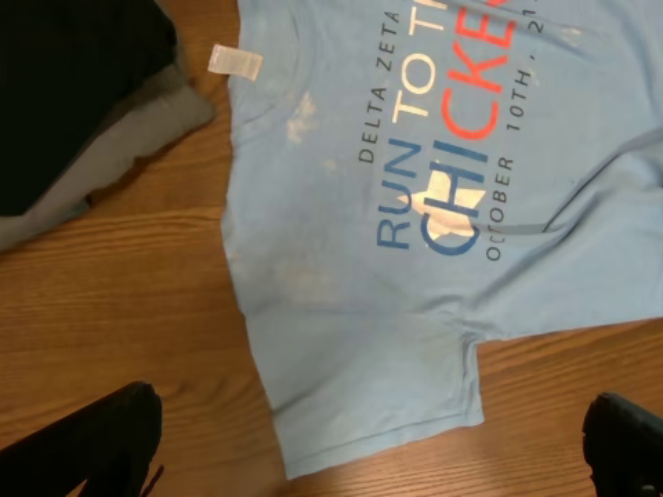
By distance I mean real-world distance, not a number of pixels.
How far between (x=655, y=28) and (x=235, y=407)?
1.861ft

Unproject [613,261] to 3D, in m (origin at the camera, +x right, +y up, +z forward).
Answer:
(0.290, -0.014, 0.432)

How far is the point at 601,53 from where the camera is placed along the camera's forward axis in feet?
1.403

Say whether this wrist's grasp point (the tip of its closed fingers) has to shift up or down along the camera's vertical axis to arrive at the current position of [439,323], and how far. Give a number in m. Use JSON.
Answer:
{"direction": "down", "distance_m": 0.040}

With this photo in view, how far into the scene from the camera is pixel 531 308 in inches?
17.08

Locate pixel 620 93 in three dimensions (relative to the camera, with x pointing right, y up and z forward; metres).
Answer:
(0.296, 0.159, 0.428)

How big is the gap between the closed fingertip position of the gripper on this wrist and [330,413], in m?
0.364

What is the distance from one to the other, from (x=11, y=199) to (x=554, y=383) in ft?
1.637

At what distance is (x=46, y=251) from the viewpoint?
1.416ft

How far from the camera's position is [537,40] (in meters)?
0.427

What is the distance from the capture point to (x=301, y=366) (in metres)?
0.435

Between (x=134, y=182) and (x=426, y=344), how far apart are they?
1.029 ft

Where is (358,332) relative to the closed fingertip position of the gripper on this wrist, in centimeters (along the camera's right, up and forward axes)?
(1.8, -4.7, 34.0)

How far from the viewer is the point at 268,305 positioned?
433 millimetres

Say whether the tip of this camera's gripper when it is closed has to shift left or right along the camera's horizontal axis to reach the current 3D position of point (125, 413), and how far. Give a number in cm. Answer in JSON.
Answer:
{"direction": "left", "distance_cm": 4.7}

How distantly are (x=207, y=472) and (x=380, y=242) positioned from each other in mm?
275

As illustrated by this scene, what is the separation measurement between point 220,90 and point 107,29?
0.113 meters

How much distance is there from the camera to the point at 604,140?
0.429 metres

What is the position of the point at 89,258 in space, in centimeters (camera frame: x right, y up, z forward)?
(-22.0, -1.0, 43.2)

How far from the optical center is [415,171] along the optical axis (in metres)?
0.430

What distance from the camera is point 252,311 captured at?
17.05 inches

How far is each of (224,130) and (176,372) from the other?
0.756 feet
